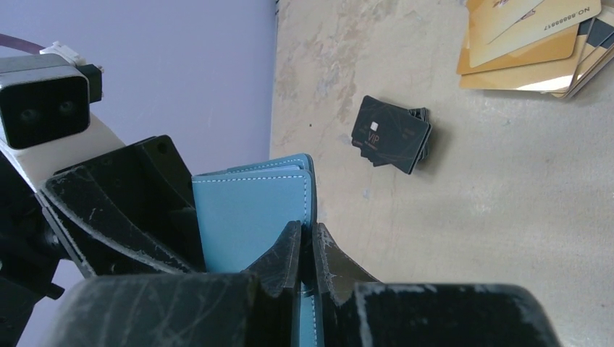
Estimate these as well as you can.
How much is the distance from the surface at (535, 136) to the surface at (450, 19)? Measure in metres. 0.152 m.
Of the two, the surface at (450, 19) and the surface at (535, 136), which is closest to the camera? The surface at (535, 136).
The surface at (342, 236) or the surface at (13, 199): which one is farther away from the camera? The surface at (342, 236).
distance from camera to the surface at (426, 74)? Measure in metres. 0.334 m.
